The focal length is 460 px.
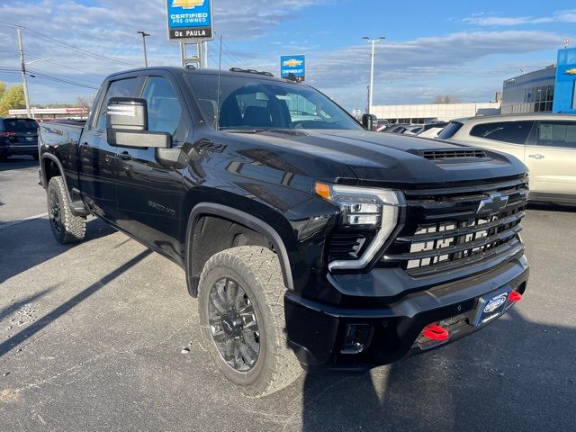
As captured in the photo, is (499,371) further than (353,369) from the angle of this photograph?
Yes

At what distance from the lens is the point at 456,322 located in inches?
99.5

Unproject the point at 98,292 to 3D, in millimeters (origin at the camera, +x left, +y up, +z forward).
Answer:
(1789, -718, 4371)

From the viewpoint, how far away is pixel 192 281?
326 centimetres

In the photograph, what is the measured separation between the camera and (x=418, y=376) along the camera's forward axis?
3.00 metres

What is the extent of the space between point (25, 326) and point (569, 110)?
114 ft

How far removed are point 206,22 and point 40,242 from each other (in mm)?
11489

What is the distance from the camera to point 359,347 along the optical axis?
2229mm

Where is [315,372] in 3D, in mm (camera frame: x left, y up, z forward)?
(-142, -806, 2389)

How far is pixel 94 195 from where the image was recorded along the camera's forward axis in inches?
185

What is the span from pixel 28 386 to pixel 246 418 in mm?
1401

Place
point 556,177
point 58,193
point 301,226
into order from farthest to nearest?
point 556,177, point 58,193, point 301,226

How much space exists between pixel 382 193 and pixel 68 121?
5234mm

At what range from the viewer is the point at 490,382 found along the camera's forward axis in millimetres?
2949

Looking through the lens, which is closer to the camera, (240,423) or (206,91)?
(240,423)

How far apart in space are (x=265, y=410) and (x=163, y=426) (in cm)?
57

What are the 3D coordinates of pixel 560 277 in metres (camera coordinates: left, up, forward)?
(-2.88, -0.65, 4.90)

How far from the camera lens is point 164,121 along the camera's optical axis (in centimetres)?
365

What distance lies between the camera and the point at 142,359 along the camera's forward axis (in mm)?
3178

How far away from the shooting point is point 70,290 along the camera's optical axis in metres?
4.40

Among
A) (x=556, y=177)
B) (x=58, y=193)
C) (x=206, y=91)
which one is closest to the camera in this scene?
(x=206, y=91)

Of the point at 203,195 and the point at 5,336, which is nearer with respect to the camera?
the point at 203,195

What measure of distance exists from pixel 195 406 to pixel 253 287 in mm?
814
